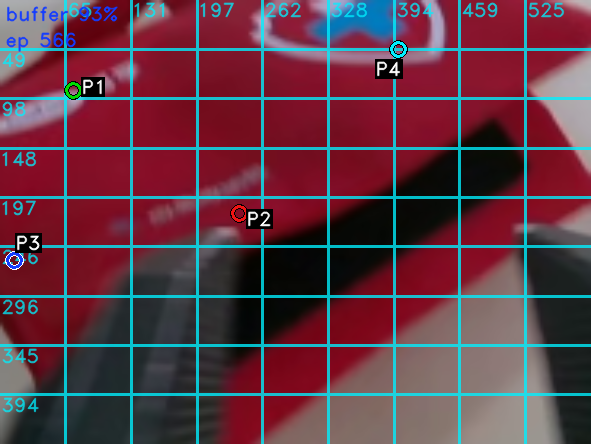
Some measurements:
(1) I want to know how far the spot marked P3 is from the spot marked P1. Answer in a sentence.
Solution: It's about 67 mm.
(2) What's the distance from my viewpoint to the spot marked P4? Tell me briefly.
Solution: About 233 mm.
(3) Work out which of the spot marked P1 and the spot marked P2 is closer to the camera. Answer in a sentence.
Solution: The spot marked P2 is the nearer one.
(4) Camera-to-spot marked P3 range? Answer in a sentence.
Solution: It's about 207 mm away.
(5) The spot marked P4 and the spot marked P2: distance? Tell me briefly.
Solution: About 78 mm.
